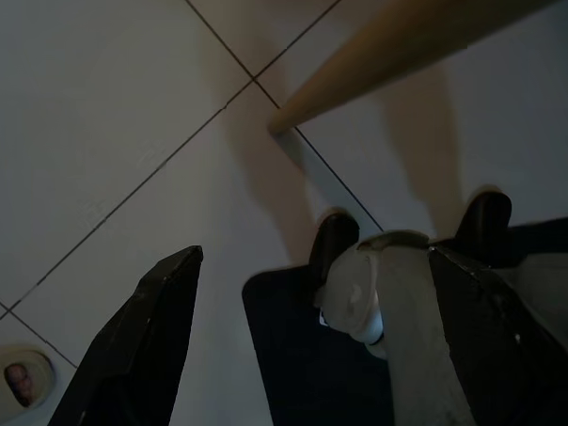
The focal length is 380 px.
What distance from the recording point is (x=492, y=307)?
0.079 m

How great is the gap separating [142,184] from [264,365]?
0.385 metres

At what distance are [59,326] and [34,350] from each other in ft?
0.204

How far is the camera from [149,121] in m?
0.615

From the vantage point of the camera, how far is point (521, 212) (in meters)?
0.650

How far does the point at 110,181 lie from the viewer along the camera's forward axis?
629 mm

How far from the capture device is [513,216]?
0.651 m

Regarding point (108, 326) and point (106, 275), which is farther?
point (106, 275)

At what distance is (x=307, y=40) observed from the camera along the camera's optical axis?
59.1cm

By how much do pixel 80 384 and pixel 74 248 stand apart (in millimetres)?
665

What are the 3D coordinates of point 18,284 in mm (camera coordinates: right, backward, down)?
(-464, -651, 125)

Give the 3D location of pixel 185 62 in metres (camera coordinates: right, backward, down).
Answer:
(-0.157, -0.602, -0.241)

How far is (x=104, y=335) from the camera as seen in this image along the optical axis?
73 mm

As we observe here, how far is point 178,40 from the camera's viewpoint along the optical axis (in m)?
0.596

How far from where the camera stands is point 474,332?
0.085m

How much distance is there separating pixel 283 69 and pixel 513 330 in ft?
1.928

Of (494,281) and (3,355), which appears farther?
(3,355)

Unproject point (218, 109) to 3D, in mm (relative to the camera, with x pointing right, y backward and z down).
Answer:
(-106, -612, -168)

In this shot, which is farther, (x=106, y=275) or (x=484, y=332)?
(x=106, y=275)

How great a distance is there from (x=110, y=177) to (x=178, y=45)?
0.242m

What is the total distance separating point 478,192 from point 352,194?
0.221 metres
